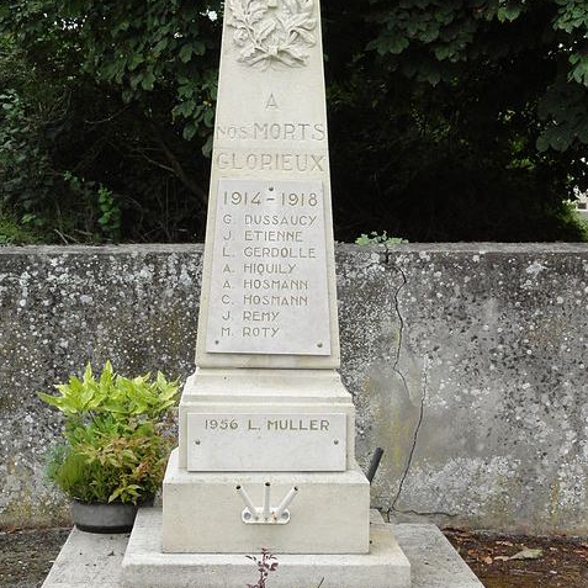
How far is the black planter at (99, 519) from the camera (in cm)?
472.7
